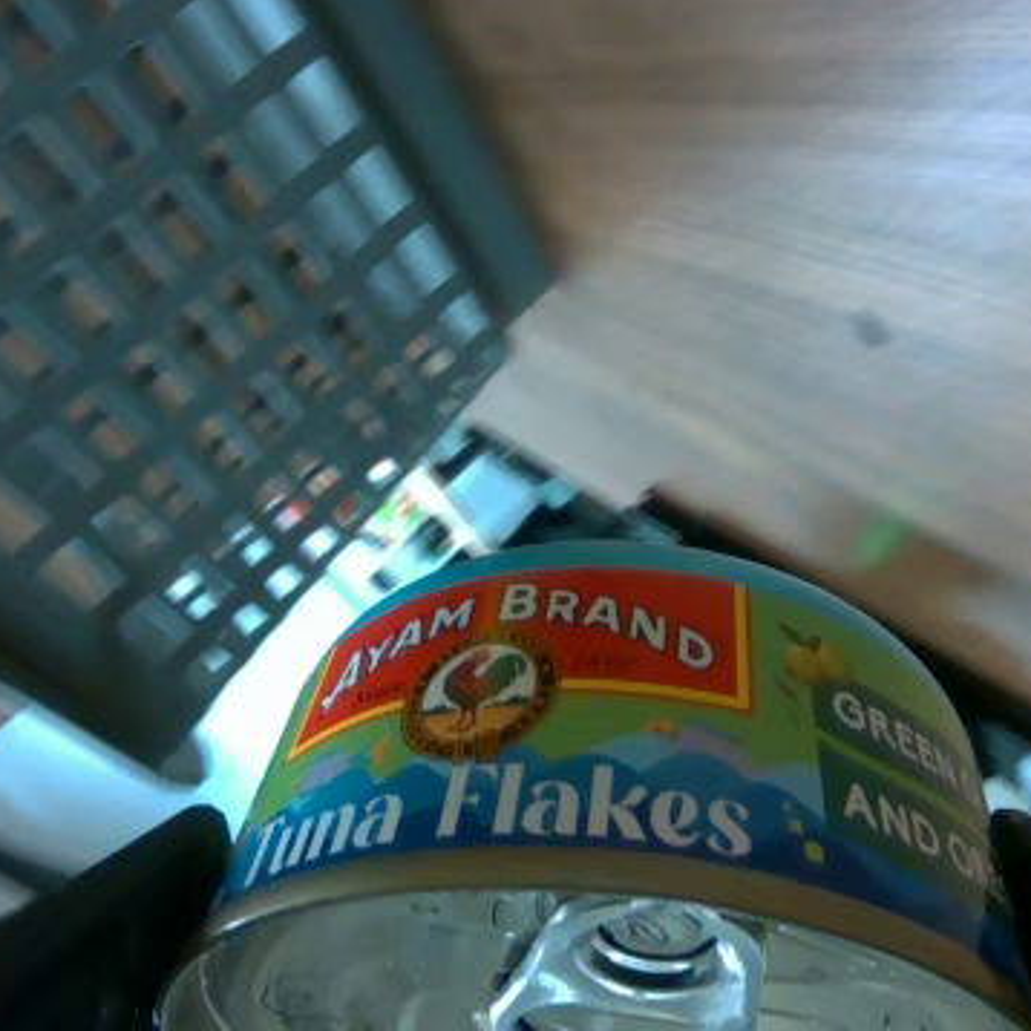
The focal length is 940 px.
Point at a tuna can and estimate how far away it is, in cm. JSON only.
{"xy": [617, 816], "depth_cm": 6.7}
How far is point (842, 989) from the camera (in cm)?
7.3
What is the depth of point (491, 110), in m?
0.363
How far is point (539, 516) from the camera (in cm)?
248.6
